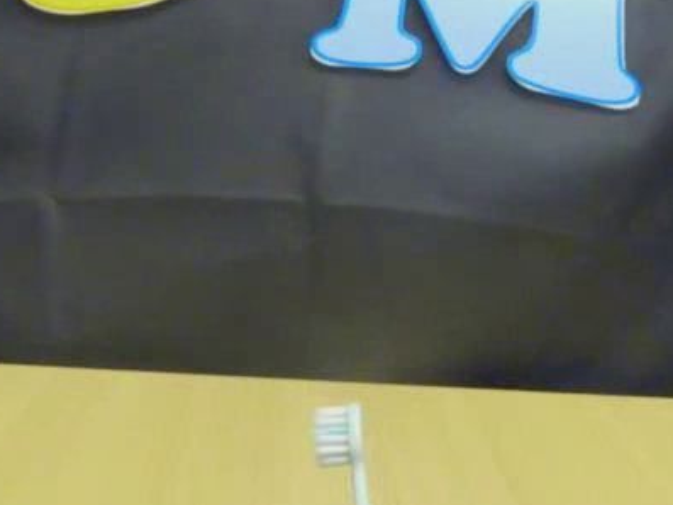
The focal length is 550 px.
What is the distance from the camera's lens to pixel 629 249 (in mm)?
679

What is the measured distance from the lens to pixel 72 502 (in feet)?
1.160

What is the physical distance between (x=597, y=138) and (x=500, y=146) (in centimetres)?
13.2

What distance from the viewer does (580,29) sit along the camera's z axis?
1.976 feet

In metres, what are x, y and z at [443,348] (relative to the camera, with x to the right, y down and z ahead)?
(0.145, 0.144, 0.714)

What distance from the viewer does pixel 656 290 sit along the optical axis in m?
0.695

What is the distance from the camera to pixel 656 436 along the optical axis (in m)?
0.551

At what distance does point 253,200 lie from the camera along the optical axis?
0.663m

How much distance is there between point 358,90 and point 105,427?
509 mm

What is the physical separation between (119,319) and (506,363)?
53.8cm

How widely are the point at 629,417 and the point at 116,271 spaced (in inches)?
27.50

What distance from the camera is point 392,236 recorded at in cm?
67.7

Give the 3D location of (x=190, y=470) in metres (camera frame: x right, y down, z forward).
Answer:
(-0.129, 0.206, 0.419)

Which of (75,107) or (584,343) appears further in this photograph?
(584,343)

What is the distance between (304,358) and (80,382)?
0.973ft

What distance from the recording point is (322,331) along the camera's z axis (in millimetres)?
703

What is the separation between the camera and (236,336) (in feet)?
2.292

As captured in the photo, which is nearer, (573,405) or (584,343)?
(573,405)

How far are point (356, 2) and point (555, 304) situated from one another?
52.1cm

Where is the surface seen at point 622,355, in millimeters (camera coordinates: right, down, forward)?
(431, 153, 723)

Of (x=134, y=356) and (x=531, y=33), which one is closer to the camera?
(x=531, y=33)
